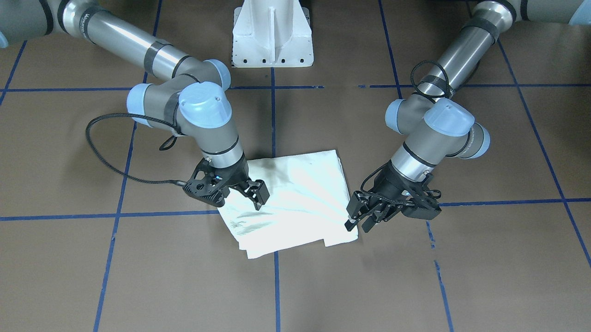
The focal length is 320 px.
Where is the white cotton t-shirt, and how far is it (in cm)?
(309, 193), 82.3 cm
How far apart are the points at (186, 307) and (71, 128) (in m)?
0.61
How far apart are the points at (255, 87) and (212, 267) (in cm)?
55.0
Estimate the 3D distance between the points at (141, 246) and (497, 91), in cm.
115.0
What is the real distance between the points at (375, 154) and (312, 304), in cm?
44.0
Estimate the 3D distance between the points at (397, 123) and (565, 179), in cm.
58.5
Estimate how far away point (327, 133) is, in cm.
93.9
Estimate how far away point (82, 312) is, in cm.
71.1
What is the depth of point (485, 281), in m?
0.78
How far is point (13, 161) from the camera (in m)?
0.85
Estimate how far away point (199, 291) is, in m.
0.75
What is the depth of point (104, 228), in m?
0.79
